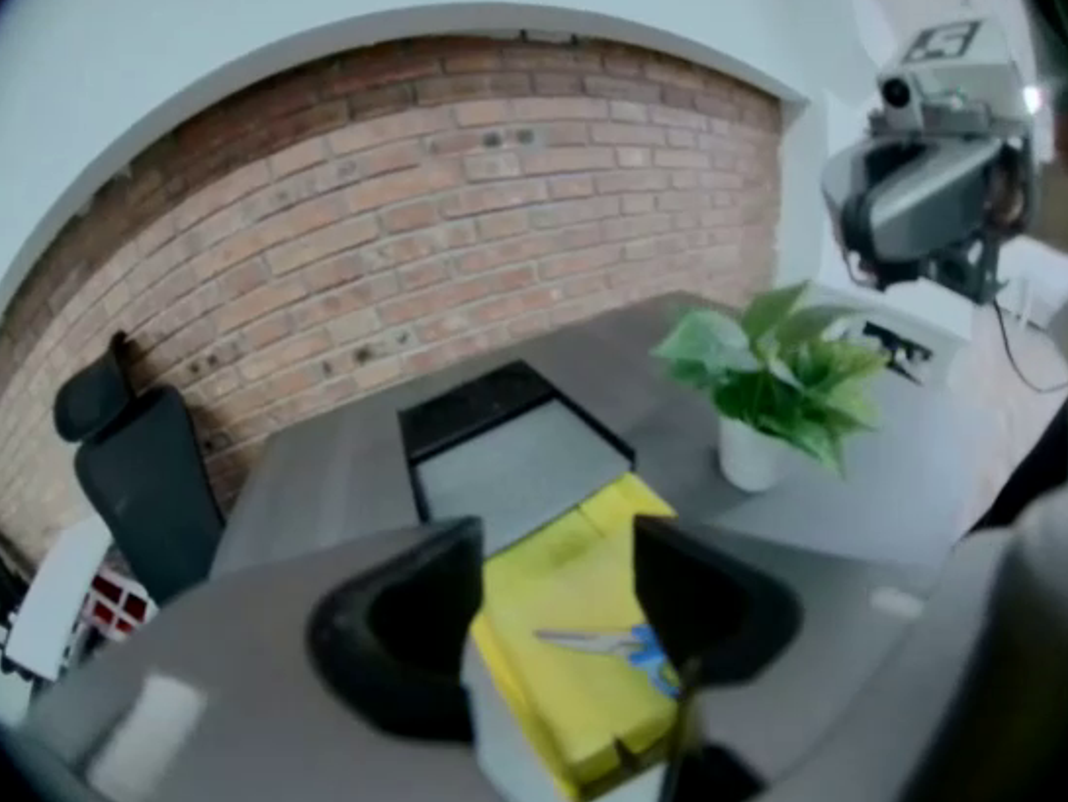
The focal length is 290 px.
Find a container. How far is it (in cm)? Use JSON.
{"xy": [505, 458], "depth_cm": 30.5}
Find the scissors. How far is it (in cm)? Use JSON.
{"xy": [613, 646], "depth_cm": 17.0}
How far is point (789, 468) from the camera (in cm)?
28.9
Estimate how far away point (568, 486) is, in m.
0.26
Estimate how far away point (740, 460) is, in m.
0.27
